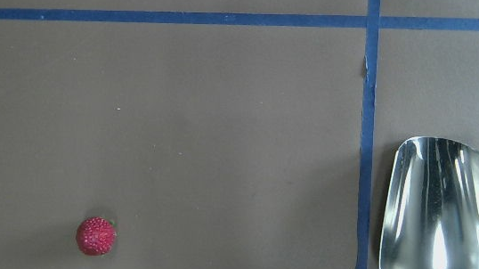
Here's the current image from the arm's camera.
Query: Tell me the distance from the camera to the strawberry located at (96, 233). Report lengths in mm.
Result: 337
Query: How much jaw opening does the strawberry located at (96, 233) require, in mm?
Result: 30
